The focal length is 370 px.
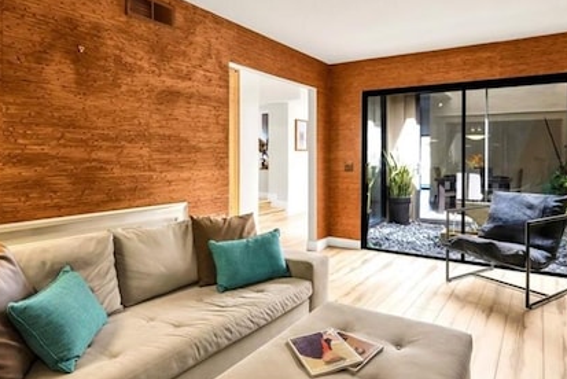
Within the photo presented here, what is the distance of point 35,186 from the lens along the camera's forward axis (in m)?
2.29

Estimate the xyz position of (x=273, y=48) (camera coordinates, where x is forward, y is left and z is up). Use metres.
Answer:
(3.93, 0.08, 1.54)

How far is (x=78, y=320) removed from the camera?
1680 mm

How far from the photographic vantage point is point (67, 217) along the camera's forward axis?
7.88 ft

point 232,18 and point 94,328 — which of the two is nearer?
point 94,328

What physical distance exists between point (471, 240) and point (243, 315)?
228 cm

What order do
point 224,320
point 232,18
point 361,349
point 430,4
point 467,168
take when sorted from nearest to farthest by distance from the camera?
point 361,349
point 224,320
point 430,4
point 232,18
point 467,168

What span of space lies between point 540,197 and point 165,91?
347 cm

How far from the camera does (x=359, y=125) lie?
471 cm

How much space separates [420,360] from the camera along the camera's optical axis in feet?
4.70

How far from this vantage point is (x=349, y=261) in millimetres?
4338

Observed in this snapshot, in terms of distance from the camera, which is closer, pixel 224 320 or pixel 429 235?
pixel 224 320

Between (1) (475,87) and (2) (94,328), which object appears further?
(1) (475,87)

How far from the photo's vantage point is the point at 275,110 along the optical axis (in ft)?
26.5

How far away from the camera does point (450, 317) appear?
108 inches

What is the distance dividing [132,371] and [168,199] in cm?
163

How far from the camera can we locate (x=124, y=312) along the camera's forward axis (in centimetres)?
209

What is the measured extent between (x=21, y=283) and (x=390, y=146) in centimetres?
434

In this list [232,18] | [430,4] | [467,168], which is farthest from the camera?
[467,168]

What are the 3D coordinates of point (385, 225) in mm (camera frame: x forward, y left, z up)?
(5298, -1530, -529)

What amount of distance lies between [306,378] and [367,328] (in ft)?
1.57

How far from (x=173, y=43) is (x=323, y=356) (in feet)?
8.37

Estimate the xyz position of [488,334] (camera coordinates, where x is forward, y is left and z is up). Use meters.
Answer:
(2.49, -1.45, -1.02)
